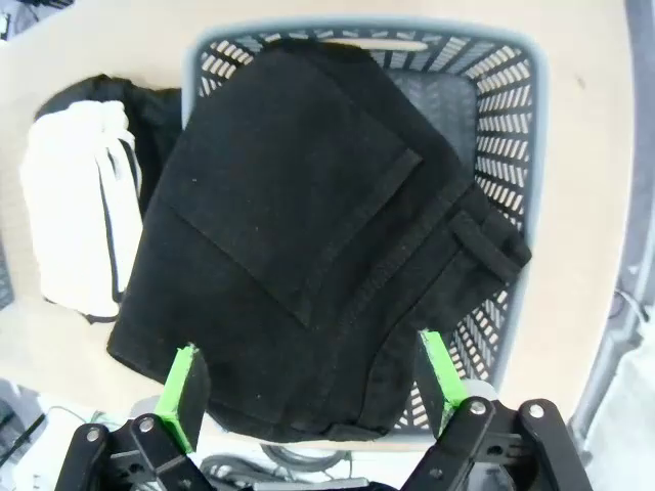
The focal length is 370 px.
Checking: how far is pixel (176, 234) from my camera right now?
~169 mm.

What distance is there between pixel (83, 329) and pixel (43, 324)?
~99 mm.

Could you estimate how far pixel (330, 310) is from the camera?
~220 mm.

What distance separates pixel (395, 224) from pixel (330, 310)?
~64 mm.

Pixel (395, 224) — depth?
~219 mm.

